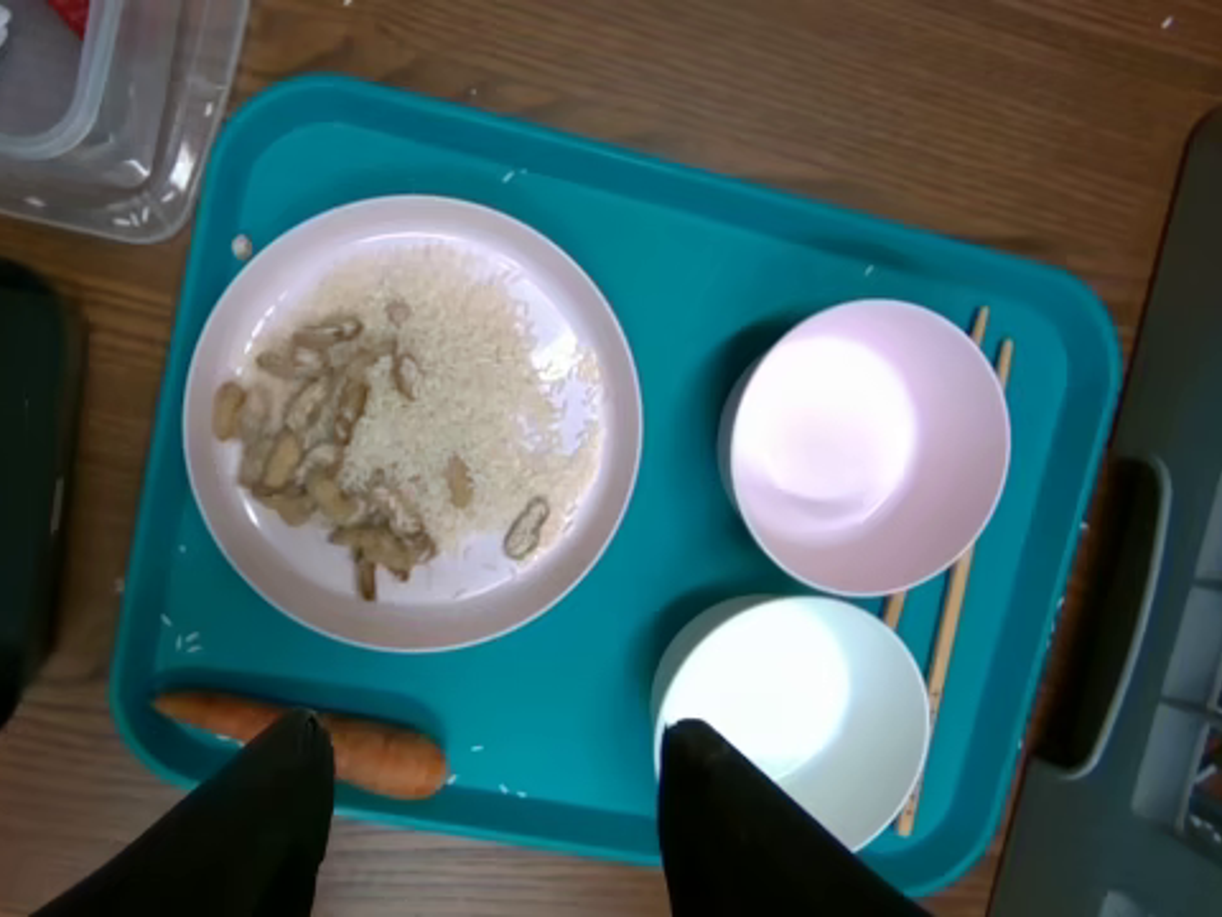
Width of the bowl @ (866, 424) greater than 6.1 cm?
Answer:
yes
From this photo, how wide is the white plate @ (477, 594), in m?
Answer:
0.187 m
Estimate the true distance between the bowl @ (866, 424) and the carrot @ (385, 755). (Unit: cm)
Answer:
25.7 cm
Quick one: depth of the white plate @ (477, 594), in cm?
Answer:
36.3 cm
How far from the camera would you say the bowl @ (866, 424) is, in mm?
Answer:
373 mm
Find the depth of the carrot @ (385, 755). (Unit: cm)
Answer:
34.8 cm
